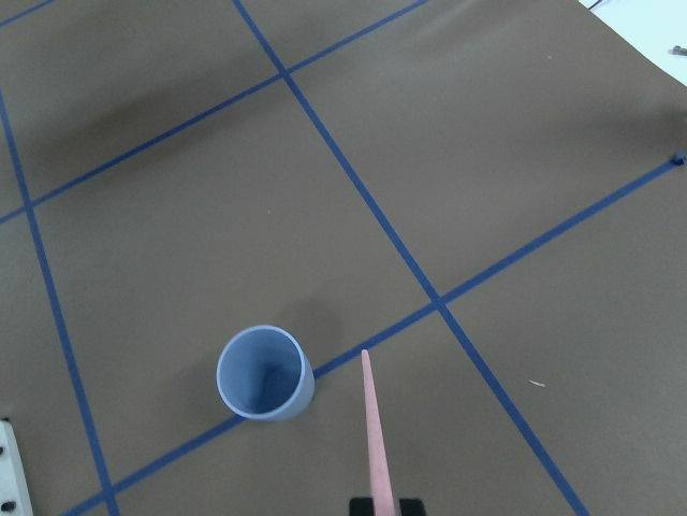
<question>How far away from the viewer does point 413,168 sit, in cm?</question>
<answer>61.7</answer>
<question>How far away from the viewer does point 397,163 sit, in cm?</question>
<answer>62.2</answer>
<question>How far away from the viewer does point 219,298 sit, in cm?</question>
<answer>58.1</answer>
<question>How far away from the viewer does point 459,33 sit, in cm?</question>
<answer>70.0</answer>
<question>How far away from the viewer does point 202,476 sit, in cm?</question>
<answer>50.3</answer>
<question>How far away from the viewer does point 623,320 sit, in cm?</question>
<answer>50.8</answer>
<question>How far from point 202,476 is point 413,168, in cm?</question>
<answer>42.0</answer>
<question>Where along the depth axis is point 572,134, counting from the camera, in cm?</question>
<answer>60.6</answer>
